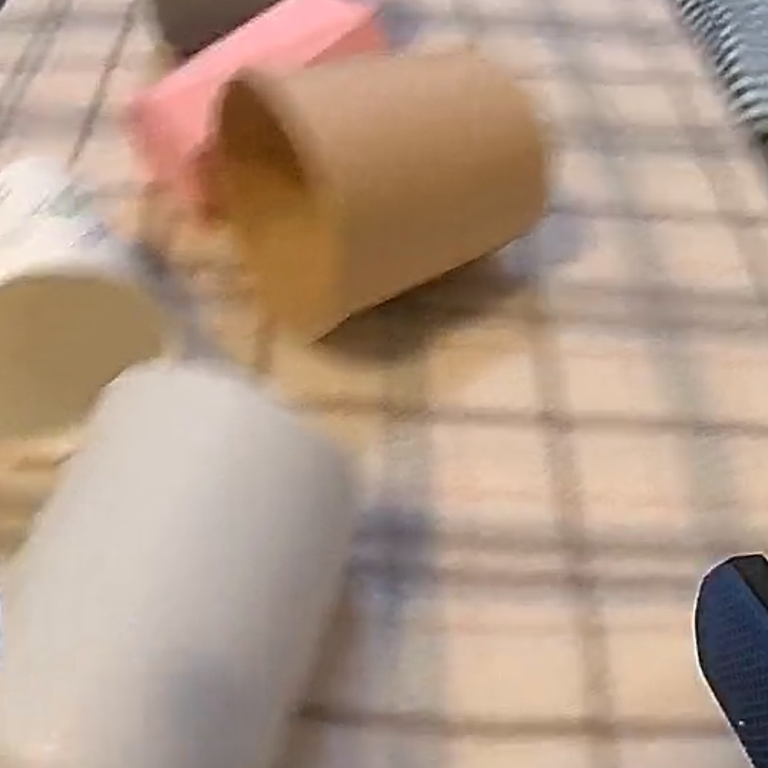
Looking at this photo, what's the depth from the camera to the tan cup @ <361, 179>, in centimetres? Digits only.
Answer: 24
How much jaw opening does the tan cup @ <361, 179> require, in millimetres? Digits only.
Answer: 72
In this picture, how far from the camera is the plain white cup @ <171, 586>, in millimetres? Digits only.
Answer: 163
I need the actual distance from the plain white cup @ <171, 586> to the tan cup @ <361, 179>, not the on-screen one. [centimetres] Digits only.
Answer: 13
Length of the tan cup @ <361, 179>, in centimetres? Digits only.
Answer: 11
